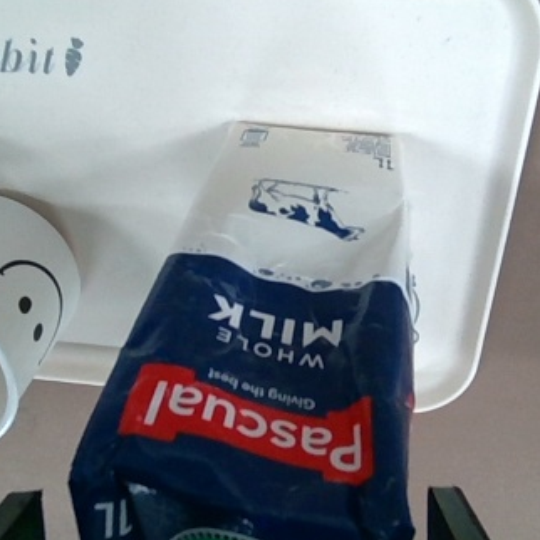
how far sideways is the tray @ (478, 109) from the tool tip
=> right by 96 mm
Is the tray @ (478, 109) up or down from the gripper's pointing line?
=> up
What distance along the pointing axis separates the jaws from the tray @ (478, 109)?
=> about 120 mm
